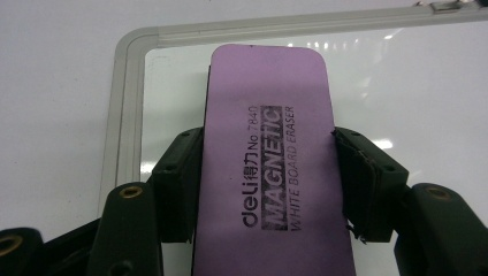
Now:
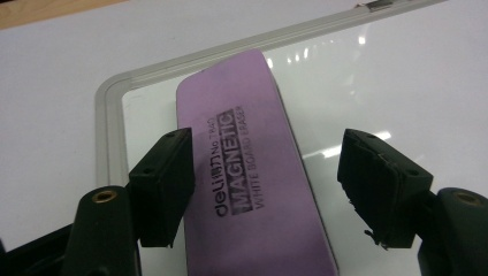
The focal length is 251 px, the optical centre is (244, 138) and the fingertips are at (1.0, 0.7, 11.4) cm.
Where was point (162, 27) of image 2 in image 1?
out of view
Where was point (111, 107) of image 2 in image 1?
[131, 63]
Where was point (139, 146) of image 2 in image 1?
[158, 112]
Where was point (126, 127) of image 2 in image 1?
[145, 88]
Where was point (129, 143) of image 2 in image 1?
[147, 106]
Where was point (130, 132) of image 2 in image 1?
[150, 95]
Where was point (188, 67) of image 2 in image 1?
[223, 35]
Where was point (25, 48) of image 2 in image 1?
out of view
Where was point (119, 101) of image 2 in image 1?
[141, 58]
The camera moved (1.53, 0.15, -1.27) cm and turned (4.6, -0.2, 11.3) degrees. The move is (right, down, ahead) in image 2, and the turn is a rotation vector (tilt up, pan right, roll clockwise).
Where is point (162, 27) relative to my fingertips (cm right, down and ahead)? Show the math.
Same point in image 1: out of view, so can't triangulate
Depth by eye: about 21.8 cm
Right of the camera: about -7.1 cm
Down from the camera: about -9.8 cm
From the fingertips = (right, down, depth) - fingertips = (-7.1, -9.8, 21.8) - (1.0, 0.7, 11.4) = (-8.1, -10.5, 10.4) cm
Between the fingers? no
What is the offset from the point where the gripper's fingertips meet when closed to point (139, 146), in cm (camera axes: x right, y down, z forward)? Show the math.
Same point in image 1: (158, 112)
Lens distortion: small
With the camera's turn undone = (158, 112) rotated by (-4.6, 0.2, -11.3) degrees = (158, 149)
Disparity in x = 158 - 139 = 19 px
Pixels from centre = 158 - 244 = -86 px
Depth = (focal length * move right - pixels from centre * move ahead) / disparity = (251 * 1.53 - (-86) * (-1.27)) / 19 = (384.03 - 109.22) / 19 = 274.81 / 19 = 14.5 cm
Right of the camera = (x - centre x) * depth / focal length = (139 - 244) * 14.5 / 251 = -6.1 cm
Down from the camera = (y - centre y) * depth / focal length = (146 - 138) * 14.5 / 251 = 0.5 cm
From the fingertips = (right, down, depth) - fingertips = (-6.1, 0.5, 14.5) - (1.0, 0.7, 11.4) = (-7.1, -0.2, 3.1) cm
Between the fingers? no
